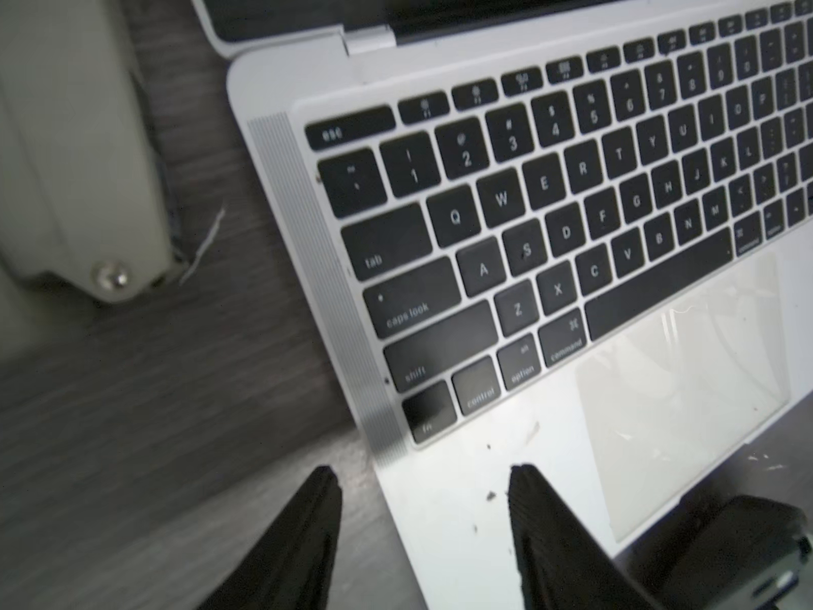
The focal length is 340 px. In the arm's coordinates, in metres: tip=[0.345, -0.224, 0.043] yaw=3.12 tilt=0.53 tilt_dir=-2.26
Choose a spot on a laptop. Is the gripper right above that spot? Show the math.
Laptop: pixel (449, 528)
Going straight down, the gripper lands at: (398, 451)
Offset right in the image ≈ 0.020 m
Offset up in the image ≈ -0.031 m
Image right, in the arm's axes = (cos(yaw), sin(yaw)) = (cos(3.12), sin(3.12)) = (-1.000, 0.022)
Image up, in the arm's axes = (-sin(yaw), cos(yaw)) = (-0.022, -1.000)
Move = offset right * image right + offset up * image up = 0.020 * (-1.000, 0.022) + (-0.031) * (-0.022, -1.000) = (-0.019, 0.031) m
New position = tip + move = (0.345, -0.224) + (-0.019, 0.031) = (0.326, -0.193) m
Distance to move = sqrt((-0.019)^2 + 0.031^2) = 0.036 m
Lined up (within 0.02 m)? 0.036 >= 0.02, so no
